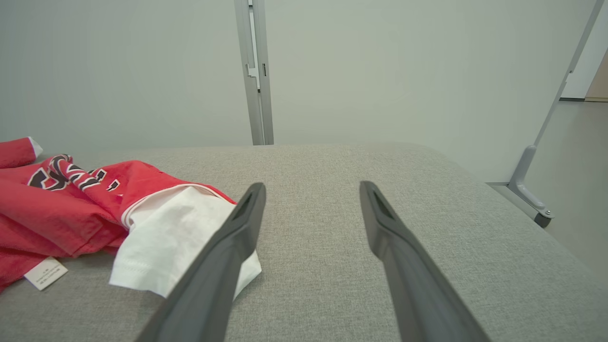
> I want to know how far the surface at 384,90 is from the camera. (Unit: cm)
Around 75.0 centimetres
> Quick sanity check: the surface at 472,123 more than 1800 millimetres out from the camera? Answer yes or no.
No
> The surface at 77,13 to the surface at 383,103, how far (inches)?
Around 36.9 inches
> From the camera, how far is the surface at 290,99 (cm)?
Around 75.9 centimetres
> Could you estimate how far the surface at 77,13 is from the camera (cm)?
Around 61.0 centimetres
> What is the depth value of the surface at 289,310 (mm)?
Around 199 millimetres
